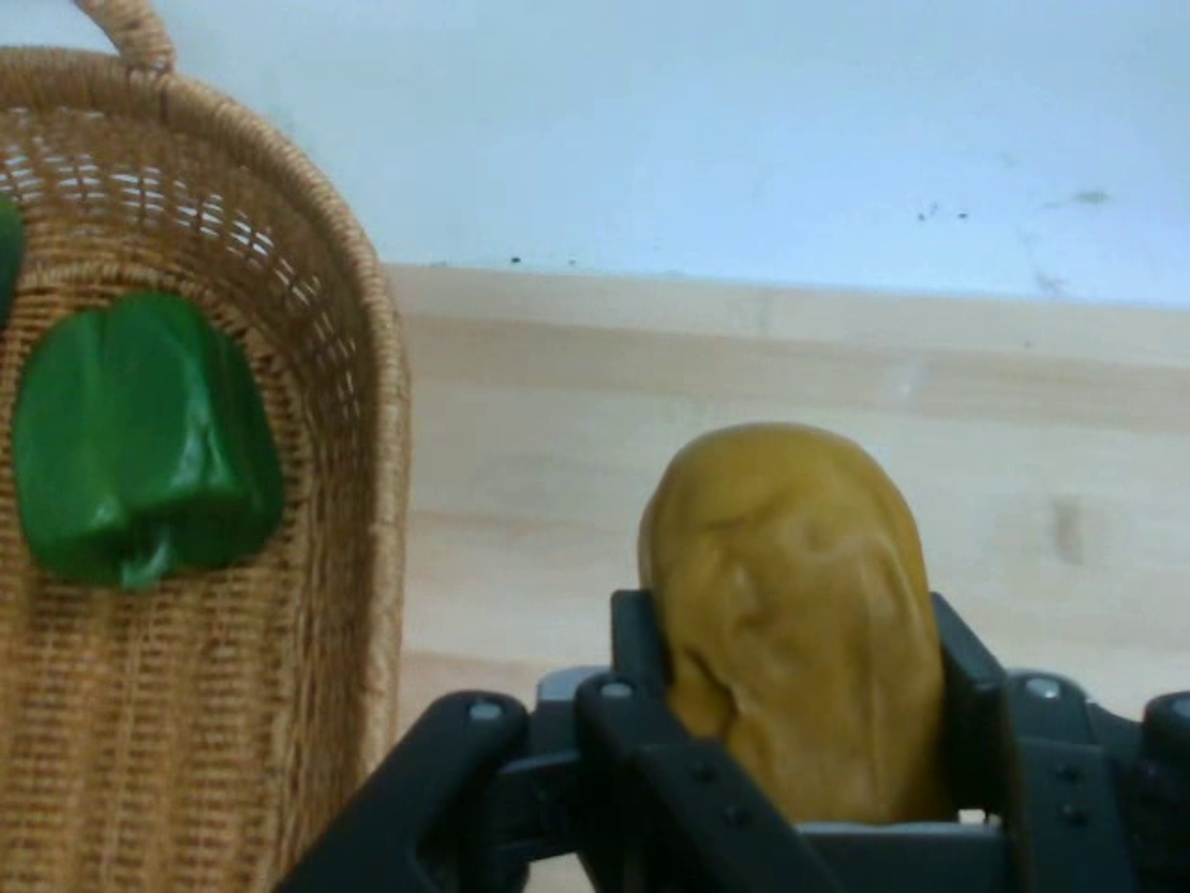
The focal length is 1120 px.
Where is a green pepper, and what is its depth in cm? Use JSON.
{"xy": [140, 438], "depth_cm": 32.1}
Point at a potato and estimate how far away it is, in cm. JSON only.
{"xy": [789, 616], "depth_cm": 15.1}
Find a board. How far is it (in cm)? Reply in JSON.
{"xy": [540, 447], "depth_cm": 39.1}
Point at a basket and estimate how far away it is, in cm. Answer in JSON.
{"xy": [354, 466], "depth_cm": 35.3}
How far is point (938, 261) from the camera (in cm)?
41.0
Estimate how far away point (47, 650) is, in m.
0.368
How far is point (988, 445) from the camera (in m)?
0.387
